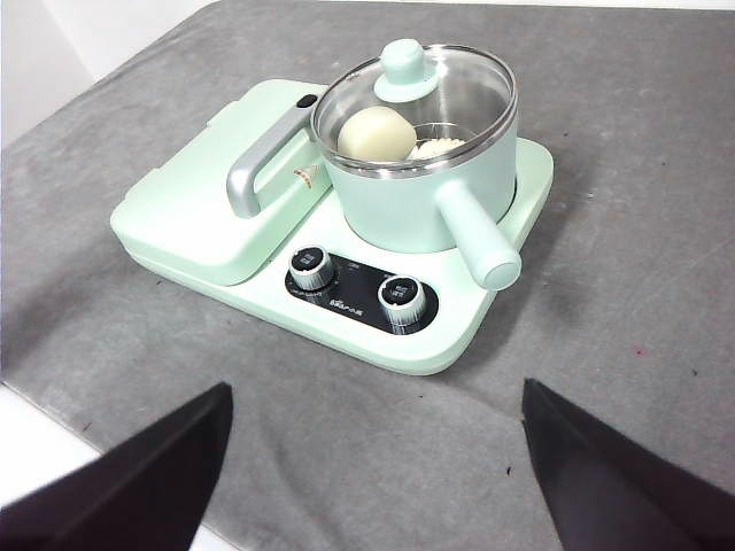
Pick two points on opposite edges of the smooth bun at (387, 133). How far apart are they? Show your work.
True size ≈ 6.3 cm
Endpoints: (339, 133), (416, 133)
Apparent size = 416 - 339 = 77 px
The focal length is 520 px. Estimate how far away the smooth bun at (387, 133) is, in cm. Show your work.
Depth = focal length · true size / apparent size = 520 · 6.3 / 77 = 42.5 cm
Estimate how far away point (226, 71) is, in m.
0.832
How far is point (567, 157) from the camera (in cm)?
53.6
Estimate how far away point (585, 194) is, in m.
0.498
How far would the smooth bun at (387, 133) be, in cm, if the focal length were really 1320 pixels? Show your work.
Depth = focal length · true size / apparent size = 1320 · 6.3 / 77 = 108.0 cm
